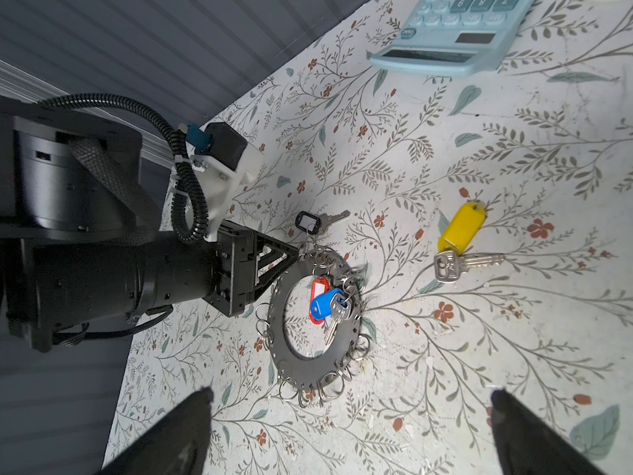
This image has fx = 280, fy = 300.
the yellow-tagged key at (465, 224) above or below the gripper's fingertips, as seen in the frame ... above
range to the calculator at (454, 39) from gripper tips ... 0.292 m
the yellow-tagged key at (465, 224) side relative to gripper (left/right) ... right
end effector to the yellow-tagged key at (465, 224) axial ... 0.152 m
